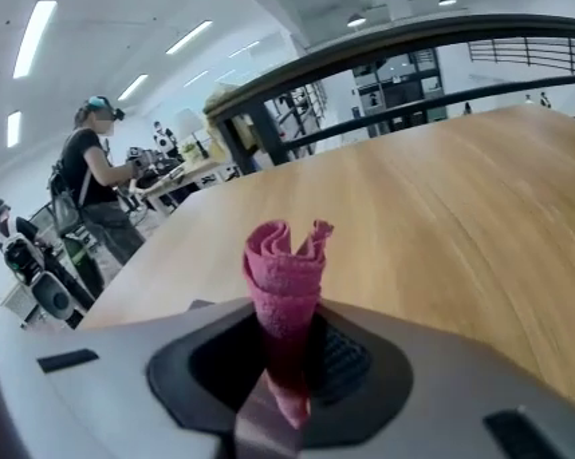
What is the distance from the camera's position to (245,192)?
52.3cm

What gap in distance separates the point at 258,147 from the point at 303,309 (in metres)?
0.760

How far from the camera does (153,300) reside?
314 mm

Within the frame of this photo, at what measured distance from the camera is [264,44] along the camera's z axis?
3.398m

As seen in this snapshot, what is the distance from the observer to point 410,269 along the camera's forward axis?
0.629 ft

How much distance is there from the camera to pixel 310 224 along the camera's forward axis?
316 millimetres

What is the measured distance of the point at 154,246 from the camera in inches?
18.87

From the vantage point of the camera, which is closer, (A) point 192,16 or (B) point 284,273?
(B) point 284,273

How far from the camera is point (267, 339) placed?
0.324 ft

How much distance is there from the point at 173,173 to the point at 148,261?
113.8 centimetres

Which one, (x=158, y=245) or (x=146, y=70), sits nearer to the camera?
(x=158, y=245)

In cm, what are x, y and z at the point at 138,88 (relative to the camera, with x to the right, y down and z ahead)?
(-397.9, -354.1, 374.3)

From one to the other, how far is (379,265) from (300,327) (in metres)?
0.152

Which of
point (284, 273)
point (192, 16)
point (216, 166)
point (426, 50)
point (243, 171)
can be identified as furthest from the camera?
point (192, 16)

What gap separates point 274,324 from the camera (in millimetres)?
93

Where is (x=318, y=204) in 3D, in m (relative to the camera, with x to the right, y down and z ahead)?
(0.055, -0.044, 0.350)

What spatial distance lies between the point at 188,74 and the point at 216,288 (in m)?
5.750

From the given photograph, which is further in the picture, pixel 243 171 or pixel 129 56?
pixel 129 56

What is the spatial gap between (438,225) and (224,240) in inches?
13.57

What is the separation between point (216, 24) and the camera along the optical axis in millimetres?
2935

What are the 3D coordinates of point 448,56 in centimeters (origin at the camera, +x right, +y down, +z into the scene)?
(461.6, -461.4, 342.1)

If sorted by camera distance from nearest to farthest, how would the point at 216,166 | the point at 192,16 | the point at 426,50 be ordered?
the point at 426,50
the point at 216,166
the point at 192,16

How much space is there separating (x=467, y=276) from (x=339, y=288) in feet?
0.421
